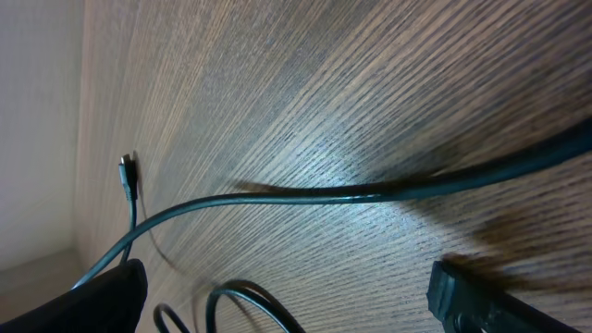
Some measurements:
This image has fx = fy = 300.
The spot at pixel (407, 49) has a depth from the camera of 8.8 cm.
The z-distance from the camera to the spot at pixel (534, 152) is 7.3 cm.
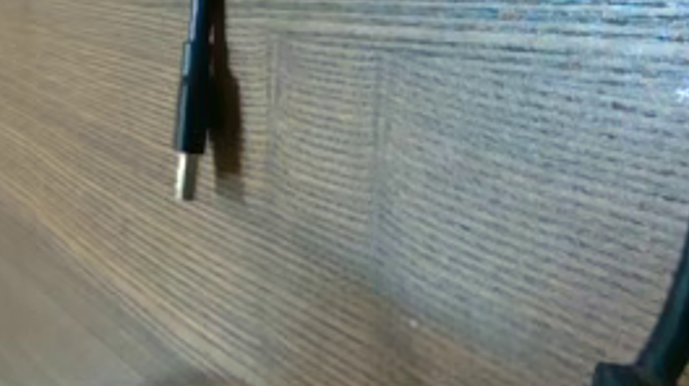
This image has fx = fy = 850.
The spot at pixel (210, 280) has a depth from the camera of 23.2 cm.
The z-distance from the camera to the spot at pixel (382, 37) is 16.8 cm.
